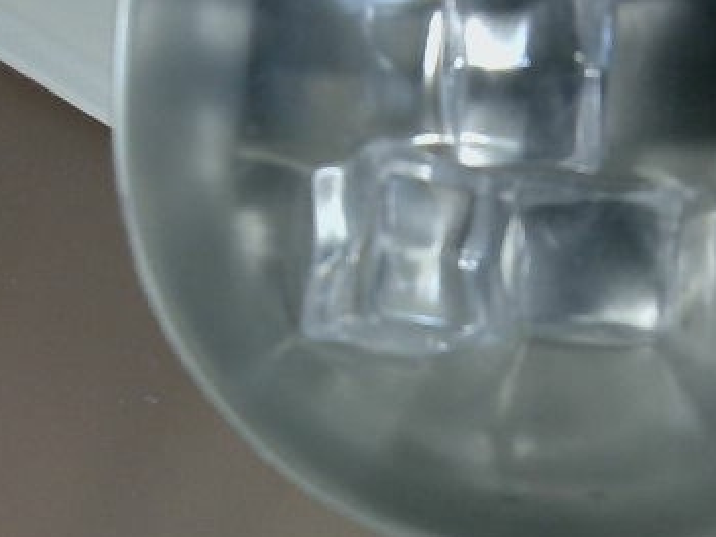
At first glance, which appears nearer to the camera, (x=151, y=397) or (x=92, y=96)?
(x=92, y=96)

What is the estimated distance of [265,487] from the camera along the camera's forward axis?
12.13 inches

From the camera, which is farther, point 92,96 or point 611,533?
point 92,96

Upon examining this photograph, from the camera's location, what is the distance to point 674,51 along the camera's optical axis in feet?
0.568

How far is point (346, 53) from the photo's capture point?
0.180m

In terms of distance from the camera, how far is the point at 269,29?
18.2cm

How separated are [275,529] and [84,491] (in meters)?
0.062

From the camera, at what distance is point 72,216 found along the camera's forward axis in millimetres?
288

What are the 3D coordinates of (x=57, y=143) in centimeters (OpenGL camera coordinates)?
(-8.4, 3.5, -28.3)

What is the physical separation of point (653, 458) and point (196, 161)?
9.9 cm

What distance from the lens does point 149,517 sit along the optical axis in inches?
12.32

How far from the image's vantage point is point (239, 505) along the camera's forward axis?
31.0cm

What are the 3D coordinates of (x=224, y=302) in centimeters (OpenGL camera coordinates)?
(-2.4, -0.6, -17.6)

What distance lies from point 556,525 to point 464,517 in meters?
0.016

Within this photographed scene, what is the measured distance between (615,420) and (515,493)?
0.023 m

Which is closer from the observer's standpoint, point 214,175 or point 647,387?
point 647,387

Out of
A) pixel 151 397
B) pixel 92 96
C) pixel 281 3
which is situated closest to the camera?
pixel 281 3

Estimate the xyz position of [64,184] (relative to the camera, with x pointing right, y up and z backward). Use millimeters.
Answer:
(-83, 24, -286)

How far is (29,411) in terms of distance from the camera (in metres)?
0.305

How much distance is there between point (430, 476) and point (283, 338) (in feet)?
0.125

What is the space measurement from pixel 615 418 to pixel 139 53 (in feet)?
0.358

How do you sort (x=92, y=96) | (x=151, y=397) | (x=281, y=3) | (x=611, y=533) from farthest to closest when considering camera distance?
(x=151, y=397) → (x=92, y=96) → (x=281, y=3) → (x=611, y=533)

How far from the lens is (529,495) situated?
145 millimetres
